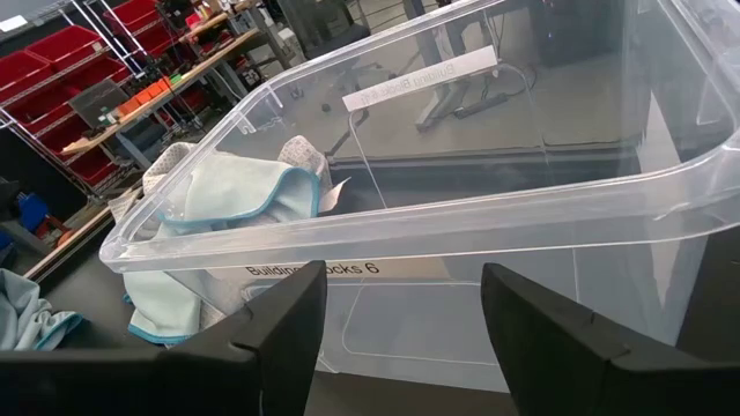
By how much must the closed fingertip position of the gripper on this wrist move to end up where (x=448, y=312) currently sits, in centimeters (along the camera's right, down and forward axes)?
(2.5, 2.9, 6.3)

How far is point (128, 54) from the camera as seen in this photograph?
3492 millimetres

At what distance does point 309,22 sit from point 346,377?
292.4cm

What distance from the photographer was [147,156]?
3110mm

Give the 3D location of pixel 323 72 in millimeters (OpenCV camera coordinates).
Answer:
(-36, -104, 280)

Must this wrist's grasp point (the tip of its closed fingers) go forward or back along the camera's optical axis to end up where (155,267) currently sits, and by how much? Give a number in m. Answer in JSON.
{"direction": "forward", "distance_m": 0.068}

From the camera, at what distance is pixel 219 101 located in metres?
3.764

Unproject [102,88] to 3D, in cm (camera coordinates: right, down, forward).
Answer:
(-251.5, -113.8, 345.2)

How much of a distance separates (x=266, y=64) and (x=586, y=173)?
4.124 metres

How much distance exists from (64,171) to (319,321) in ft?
14.833

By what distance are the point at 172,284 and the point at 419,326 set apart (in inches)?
10.31

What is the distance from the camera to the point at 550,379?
0.072m

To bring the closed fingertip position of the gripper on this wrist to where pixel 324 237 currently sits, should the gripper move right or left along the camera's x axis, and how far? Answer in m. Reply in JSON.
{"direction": "left", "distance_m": 0.027}

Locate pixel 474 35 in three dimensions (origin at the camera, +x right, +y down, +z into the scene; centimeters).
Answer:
(6.1, -10.4, 22.1)

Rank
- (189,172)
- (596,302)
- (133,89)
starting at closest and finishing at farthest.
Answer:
1. (596,302)
2. (189,172)
3. (133,89)

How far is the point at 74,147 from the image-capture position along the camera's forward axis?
9.085 feet

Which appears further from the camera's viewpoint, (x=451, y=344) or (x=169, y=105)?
(x=169, y=105)

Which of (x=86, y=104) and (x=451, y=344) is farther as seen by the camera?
(x=86, y=104)

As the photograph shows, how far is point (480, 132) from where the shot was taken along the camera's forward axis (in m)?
0.264

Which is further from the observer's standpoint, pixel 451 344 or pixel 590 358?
pixel 451 344

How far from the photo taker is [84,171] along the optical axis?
11.629 ft

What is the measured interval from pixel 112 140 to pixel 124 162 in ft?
2.155

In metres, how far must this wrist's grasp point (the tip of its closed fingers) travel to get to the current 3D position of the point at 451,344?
0.102

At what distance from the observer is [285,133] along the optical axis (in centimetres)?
29.9

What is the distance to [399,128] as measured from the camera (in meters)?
0.282

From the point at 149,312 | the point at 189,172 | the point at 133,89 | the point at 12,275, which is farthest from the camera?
the point at 133,89

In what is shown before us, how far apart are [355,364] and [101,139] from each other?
3118 mm
